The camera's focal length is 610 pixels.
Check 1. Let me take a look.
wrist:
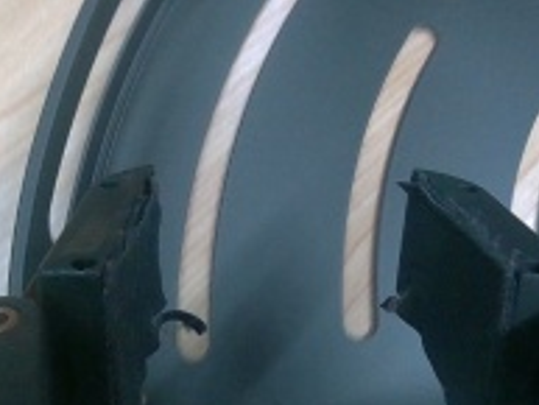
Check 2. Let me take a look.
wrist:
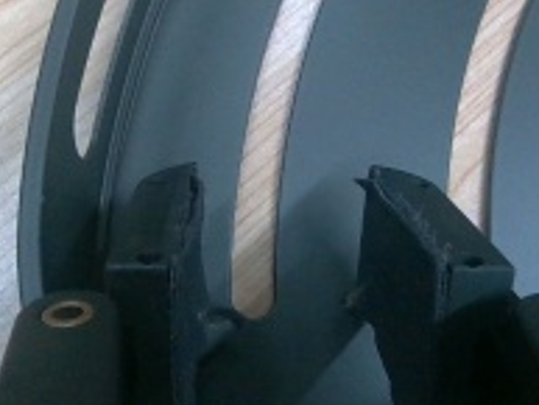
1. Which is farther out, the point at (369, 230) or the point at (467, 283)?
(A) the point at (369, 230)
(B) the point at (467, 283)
A
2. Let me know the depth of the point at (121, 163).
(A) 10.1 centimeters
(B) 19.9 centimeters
A
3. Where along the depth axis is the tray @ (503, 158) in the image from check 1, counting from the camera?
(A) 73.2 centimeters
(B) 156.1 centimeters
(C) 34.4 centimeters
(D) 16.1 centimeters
D
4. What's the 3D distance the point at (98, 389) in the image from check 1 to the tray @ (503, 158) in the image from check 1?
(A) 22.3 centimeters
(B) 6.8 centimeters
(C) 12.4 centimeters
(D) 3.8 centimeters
C
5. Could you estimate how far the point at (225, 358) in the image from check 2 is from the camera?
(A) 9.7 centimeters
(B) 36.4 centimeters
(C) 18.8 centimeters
A
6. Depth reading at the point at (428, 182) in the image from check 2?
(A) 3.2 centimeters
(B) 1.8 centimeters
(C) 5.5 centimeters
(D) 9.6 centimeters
D
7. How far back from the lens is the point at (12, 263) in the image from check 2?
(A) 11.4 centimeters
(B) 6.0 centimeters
A
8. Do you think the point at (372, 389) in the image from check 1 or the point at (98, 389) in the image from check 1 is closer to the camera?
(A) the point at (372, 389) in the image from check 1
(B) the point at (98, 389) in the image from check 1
B
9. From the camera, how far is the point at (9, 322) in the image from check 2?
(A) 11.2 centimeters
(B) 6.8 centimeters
A
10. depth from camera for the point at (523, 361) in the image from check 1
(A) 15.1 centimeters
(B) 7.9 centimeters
B
